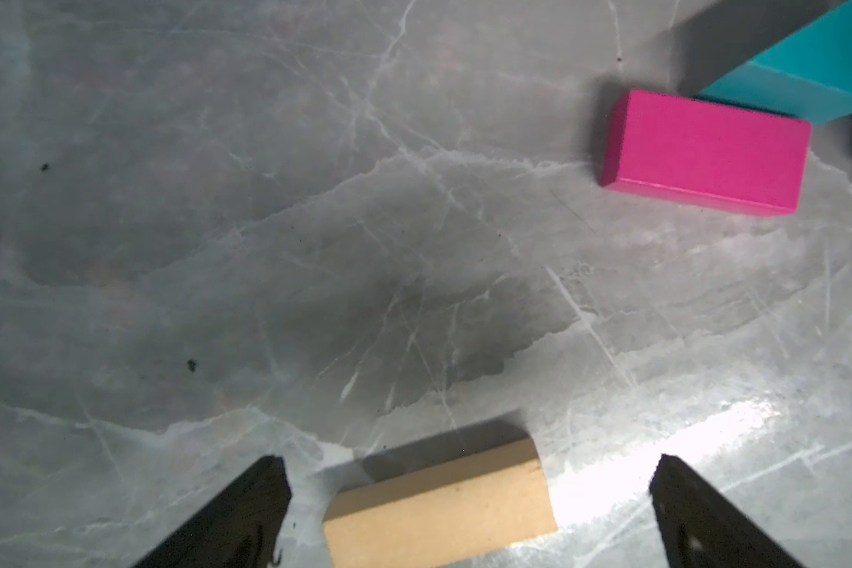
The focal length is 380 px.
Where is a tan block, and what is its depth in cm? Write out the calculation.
Location: (438, 517)
Opposite edges: (328, 548), (547, 484)
Span in pixels = sqrt((547 - 328)^2 + (548 - 484)^2) = 228 px
Physical span ≈ 7.6 cm
Distance = focal length * physical span / span in pixels = 380 * 7.6 / 228 = 12.7 cm
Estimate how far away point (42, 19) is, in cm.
13.6
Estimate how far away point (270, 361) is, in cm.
13.9
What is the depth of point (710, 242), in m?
0.140
